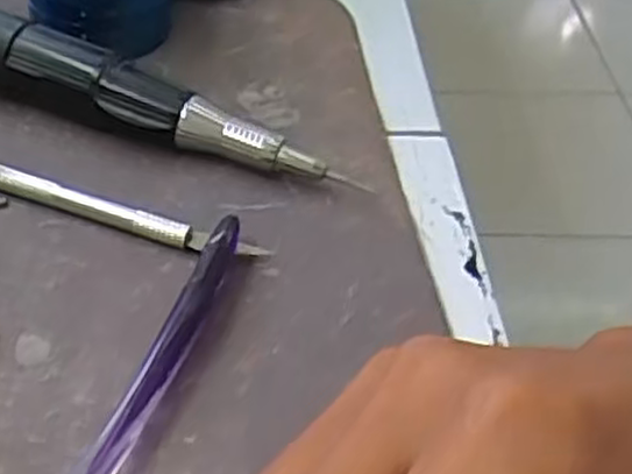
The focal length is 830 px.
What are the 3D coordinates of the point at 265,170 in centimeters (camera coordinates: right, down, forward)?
(-1.8, -2.3, 29.3)

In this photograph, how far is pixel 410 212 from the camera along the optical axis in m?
0.29

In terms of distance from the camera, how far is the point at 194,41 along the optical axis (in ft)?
1.15

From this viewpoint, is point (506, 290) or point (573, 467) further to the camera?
point (506, 290)

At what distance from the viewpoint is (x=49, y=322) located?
0.788 ft

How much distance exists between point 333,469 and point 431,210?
15.3cm

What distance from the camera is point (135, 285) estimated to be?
0.25m

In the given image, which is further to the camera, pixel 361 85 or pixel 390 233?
pixel 361 85

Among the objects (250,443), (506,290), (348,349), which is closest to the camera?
(250,443)

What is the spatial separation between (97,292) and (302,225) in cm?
7.3

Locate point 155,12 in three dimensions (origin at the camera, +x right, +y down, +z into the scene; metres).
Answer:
(-0.065, -0.089, 0.336)

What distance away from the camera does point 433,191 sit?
0.31 meters

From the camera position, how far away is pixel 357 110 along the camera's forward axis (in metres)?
0.33

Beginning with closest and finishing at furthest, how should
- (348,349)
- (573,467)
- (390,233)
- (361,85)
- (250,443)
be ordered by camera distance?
(573,467), (250,443), (348,349), (390,233), (361,85)

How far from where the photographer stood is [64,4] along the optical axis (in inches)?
12.48

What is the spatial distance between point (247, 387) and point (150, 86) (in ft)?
0.39

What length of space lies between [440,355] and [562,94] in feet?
5.43

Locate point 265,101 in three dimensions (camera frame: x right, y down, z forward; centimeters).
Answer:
(-2.0, -5.1, 33.0)

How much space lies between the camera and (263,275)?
26.3cm

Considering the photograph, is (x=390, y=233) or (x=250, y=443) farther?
(x=390, y=233)

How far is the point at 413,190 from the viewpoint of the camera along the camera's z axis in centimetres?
30.6

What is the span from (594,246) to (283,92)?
4.314 ft

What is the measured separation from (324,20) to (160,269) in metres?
0.16
